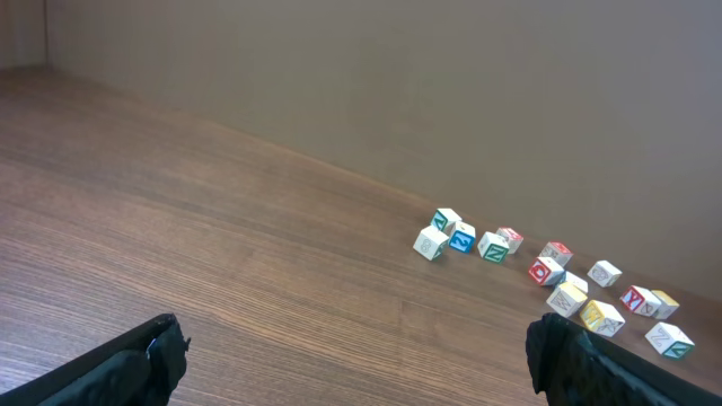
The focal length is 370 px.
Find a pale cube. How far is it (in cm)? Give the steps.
Location: (670, 342)
Edges: (657, 351), (681, 330)
Size in the image = sqrt((681 - 657)^2 + (351 - 330)^2) = 32 px
Actual size: about 4.0 cm
Distance = focal length * actual size / size in the image = 370 * 4.0 / 32 = 46.2 cm
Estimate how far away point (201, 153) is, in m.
0.521
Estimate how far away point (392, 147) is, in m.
0.611
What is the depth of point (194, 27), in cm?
55.7
